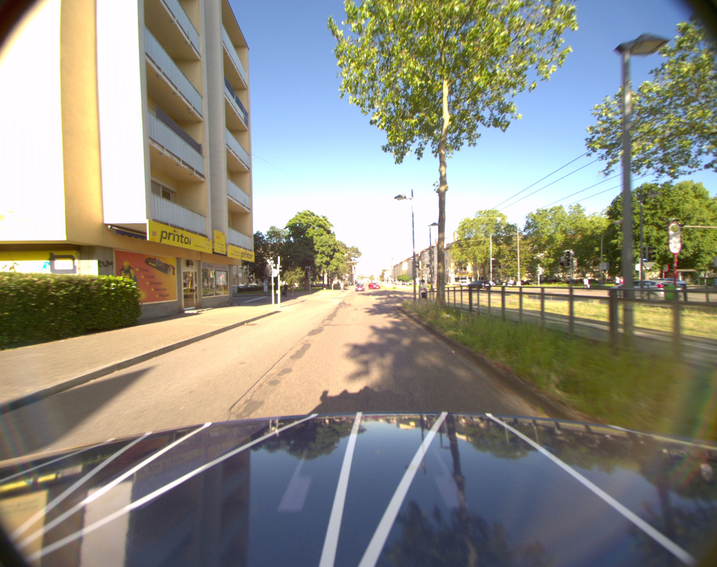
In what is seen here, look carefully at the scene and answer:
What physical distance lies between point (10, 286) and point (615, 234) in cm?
6327

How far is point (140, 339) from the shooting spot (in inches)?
292

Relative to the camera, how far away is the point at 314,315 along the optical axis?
13.2m

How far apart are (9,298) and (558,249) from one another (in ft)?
235

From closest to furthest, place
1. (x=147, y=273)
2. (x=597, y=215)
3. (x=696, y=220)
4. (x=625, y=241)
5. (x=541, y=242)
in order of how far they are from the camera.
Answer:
(x=625, y=241), (x=147, y=273), (x=696, y=220), (x=541, y=242), (x=597, y=215)

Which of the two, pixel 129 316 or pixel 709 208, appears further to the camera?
pixel 709 208

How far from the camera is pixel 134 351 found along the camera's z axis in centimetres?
618

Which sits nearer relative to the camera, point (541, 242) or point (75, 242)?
point (75, 242)

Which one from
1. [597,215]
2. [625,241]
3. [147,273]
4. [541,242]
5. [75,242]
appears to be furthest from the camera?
[597,215]

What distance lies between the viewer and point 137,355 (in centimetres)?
594

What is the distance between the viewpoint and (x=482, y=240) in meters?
67.2

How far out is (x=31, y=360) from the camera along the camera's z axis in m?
5.40

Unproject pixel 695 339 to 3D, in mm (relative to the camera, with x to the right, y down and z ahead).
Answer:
(8480, 1341, 6360)

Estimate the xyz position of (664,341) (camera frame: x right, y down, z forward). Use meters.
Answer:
(7.34, 1.33, 6.06)

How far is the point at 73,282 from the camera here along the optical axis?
720cm

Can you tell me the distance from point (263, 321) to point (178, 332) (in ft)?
11.4

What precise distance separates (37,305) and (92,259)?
3.16 meters

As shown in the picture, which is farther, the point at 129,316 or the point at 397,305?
the point at 397,305

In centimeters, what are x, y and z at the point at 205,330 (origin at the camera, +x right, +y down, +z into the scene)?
(-539, 155, 881)

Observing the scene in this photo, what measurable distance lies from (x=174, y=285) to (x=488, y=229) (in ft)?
226

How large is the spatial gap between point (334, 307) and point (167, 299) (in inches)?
363

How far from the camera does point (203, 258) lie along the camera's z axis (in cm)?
1485

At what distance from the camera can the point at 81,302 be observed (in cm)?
728
